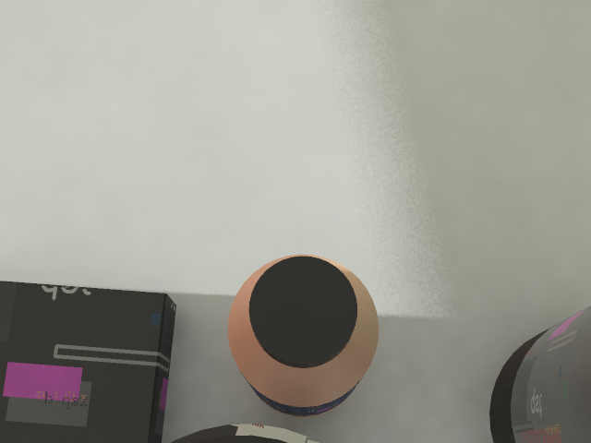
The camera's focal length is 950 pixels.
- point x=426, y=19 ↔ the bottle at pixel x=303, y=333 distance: 8.2 in
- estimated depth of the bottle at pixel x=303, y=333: 10.2 in
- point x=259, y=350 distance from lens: 11.0 in
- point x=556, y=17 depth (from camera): 16.5 in
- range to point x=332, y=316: 10.3 in
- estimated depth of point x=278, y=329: 10.2 in
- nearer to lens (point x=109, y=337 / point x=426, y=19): Point x=109, y=337
